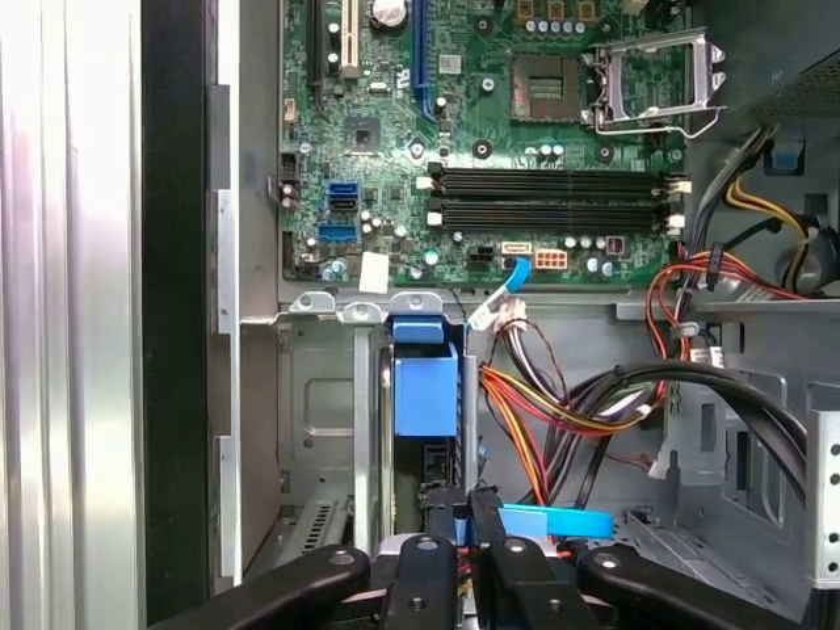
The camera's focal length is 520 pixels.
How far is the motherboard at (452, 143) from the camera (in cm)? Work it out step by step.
True span ≈ 24.1 cm
Opposite edges: (281, 143), (683, 143)
Span in the image = 683 - 281 = 402 px
Depth = focal length × true span / span in the image = 520 × 24.1 / 402 = 31.2 cm
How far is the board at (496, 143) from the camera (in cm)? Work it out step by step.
True span ≈ 24.0 cm
Opposite edges: (281, 143), (681, 143)
Span in the image = 681 - 281 = 400 px
Depth = focal length × true span / span in the image = 520 × 24.0 / 400 = 31.2 cm
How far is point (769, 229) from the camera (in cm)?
32.6
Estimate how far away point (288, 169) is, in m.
0.30
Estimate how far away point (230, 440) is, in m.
0.16
